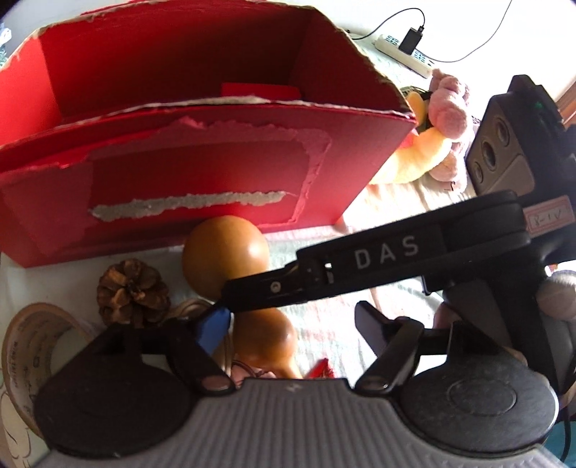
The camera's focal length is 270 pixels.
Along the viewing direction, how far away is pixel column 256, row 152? about 13.2 cm
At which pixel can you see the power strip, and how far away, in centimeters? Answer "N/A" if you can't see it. column 403, row 54, 50.0 cm
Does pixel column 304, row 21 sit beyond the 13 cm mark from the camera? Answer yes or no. yes
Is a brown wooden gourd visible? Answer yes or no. yes
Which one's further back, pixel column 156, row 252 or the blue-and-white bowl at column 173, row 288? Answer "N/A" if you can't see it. N/A
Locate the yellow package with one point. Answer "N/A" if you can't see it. N/A
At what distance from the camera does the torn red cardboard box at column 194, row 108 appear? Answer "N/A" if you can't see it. about 9.4 cm
